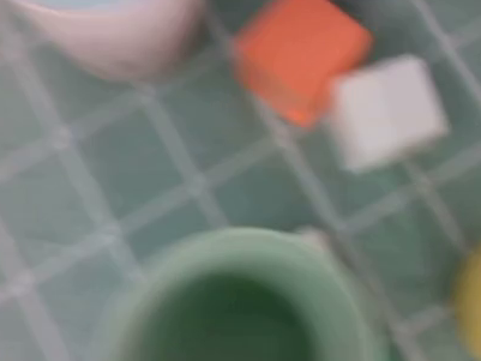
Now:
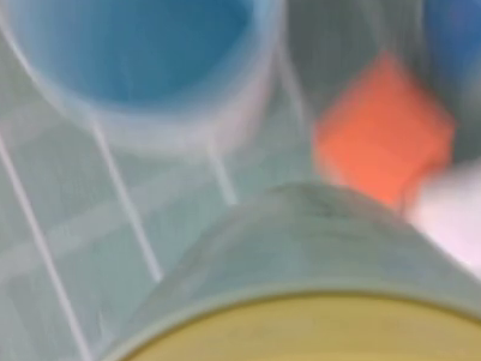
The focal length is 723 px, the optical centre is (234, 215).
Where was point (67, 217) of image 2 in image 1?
out of view
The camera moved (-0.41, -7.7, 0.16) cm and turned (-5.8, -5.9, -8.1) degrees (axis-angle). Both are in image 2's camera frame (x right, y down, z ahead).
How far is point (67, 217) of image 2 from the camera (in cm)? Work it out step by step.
In image 1: out of view, so can't triangulate
Estimated depth ≈ 31.2 cm
